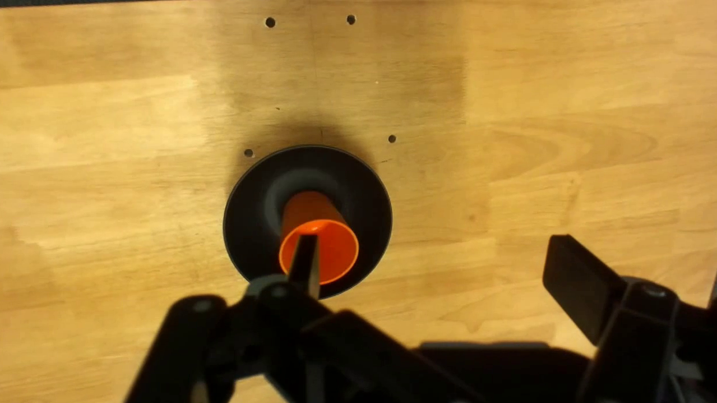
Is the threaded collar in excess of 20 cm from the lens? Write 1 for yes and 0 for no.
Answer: Can't see any threaded collar.
Give me the range from the camera to the spot at (375,151). I need it in centimeters. No need to be exact. Just the number.
Answer: 50
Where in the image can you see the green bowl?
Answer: No green bowl in view.
From this vantage point, how far off is the cup? I need it in centimeters. No need to be exact. Just the number.
Answer: 43
